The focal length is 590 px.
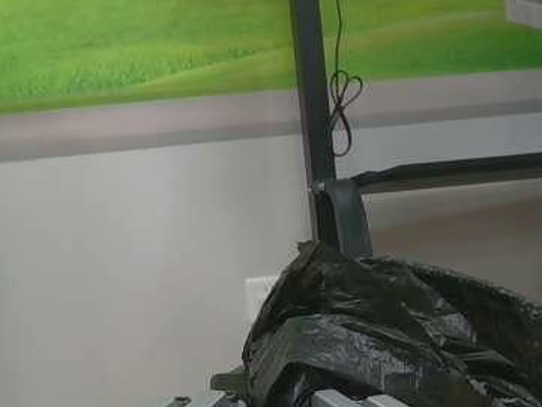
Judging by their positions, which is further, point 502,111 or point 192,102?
point 502,111

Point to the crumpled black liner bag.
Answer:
(377, 331)

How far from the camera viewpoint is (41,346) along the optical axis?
1.018 m

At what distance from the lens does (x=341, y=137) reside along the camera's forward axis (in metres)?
1.129

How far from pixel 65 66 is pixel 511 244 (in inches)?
35.28

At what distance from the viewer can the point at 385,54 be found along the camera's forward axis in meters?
1.151

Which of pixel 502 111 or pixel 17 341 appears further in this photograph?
pixel 502 111

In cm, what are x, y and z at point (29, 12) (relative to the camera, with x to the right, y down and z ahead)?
(-43.1, -33.8, 105.0)

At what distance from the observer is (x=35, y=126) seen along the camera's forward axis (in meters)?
1.039

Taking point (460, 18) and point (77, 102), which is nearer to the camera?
point (77, 102)

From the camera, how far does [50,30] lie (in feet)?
3.458

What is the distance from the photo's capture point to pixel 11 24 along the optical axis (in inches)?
41.09

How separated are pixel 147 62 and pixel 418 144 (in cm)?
52.5

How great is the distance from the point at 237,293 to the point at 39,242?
0.367 meters

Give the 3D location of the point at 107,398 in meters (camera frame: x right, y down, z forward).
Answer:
(-0.297, 0.354, 1.031)

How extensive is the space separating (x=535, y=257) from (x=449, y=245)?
0.176 metres

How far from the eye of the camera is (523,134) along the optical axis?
1188 mm

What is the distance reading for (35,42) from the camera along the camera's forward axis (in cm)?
104.8
